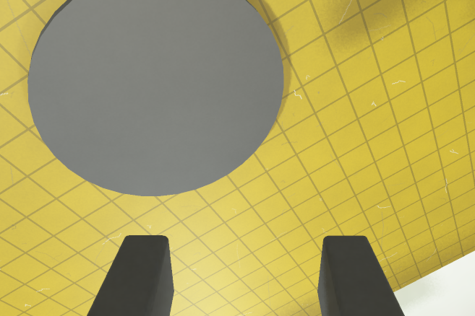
**distance left right from fingers to the coaster at (155, 91) (mm)? Just the number. Positive means right.**
-31

**How far must the arm move sideways so the gripper is aligned with point (318, 133) (mm)? Just the number. Positive means right.**
30

**so is point (457, 171) left of the tool tip or what**
no

**Is point (235, 124) less than 40 millimetres from the gripper's fingertips?**
no

